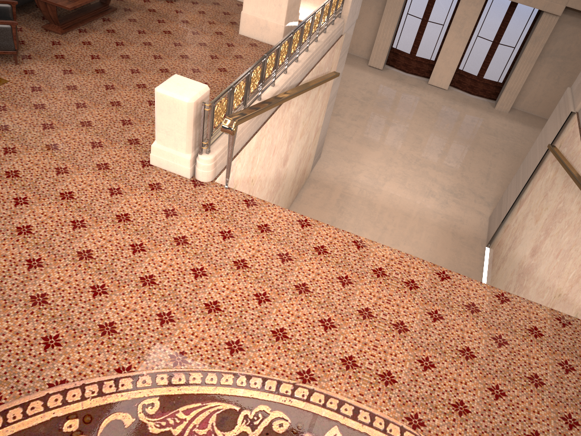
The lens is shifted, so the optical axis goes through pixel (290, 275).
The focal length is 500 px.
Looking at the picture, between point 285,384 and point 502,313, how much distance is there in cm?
217

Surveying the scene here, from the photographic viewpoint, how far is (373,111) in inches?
523

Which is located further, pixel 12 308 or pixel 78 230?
pixel 78 230

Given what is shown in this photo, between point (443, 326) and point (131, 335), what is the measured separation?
2.51m

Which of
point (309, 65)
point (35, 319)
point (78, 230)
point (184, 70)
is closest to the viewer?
point (35, 319)

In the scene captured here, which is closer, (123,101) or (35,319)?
(35,319)

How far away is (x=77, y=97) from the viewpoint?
5.61m

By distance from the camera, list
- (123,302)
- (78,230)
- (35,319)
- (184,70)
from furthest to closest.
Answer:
(184,70)
(78,230)
(123,302)
(35,319)

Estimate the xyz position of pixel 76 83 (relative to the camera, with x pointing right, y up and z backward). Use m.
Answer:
(-2.49, 2.23, -5.81)

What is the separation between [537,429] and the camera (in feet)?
12.0

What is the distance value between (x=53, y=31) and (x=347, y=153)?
6.69 m

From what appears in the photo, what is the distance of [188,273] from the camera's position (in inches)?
161

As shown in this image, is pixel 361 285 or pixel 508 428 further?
pixel 361 285

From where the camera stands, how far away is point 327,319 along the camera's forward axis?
402cm

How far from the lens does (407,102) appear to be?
46.1 feet

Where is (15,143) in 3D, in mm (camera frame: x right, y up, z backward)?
(-2668, 1273, -4841)

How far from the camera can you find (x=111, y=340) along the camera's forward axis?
3524mm

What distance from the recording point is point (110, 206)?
448cm

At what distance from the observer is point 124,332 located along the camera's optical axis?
359cm

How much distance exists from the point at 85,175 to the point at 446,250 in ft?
23.3

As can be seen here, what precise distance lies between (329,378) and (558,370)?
6.46 feet

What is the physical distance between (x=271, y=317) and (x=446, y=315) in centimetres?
153

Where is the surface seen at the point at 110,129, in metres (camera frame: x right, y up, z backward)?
(-1.91, 1.55, -5.30)
